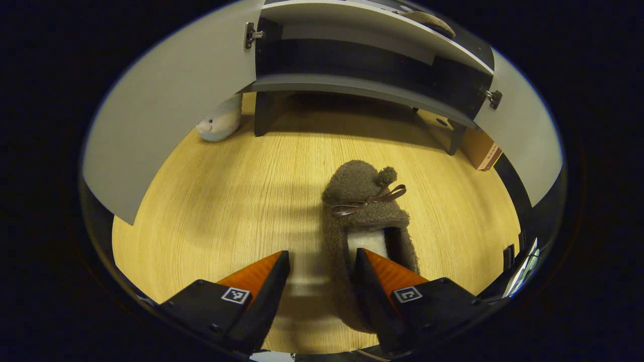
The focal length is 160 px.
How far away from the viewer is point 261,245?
0.147 meters

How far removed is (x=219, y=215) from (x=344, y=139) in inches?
8.93

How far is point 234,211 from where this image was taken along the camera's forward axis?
16.4cm

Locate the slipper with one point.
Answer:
(365,200)

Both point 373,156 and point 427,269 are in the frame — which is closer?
point 427,269

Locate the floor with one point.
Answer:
[226,200]

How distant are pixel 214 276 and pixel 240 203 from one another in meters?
0.104

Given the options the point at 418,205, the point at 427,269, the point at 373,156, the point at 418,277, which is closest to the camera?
the point at 418,277

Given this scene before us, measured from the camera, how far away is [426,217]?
0.600 ft

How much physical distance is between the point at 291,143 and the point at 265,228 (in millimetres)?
151

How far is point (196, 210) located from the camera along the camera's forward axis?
6.18 inches

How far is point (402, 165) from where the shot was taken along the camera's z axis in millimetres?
237

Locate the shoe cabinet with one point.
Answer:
(363,88)

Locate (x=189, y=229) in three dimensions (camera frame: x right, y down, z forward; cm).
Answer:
(-16.1, 6.3, 14.1)

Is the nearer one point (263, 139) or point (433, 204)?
point (433, 204)

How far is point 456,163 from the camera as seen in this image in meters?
0.266

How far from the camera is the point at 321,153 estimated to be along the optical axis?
0.760ft

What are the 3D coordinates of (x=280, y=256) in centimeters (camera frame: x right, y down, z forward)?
(-3.3, 6.7, 11.6)

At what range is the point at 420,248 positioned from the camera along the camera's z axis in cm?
15.6
